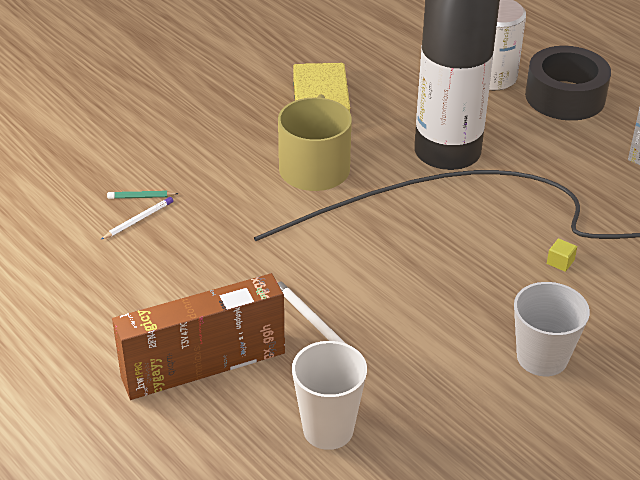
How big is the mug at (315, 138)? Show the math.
Actual size ≈ 12.1 cm
Edge pixels: (315, 97), (315, 190)
Size in the image = 190 − 97 = 93 px
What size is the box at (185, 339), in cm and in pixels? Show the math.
Actual size ≈ 17.8 cm
Edge pixels: (118, 359), (283, 312)
Size in the image = √((283 − 118)² + (359 − 312)²) = 172 px
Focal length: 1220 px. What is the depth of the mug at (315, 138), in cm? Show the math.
Distance = focal length × actual size ÷ size in the image = 1220 × 12.1 ÷ 93 = 158.7 cm
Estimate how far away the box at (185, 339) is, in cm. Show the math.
Distance = focal length × actual size ÷ size in the image = 1220 × 17.8 ÷ 172 = 126.3 cm
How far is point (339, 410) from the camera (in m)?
1.18
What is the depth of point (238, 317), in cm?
126.4
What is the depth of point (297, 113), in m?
1.56
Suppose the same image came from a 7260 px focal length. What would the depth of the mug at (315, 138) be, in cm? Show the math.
Distance = focal length × actual size ÷ size in the image = 7260 × 12.1 ÷ 93 = 944.6 cm
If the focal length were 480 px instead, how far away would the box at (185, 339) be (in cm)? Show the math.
Distance = focal length × actual size ÷ size in the image = 480 × 17.8 ÷ 172 = 49.7 cm
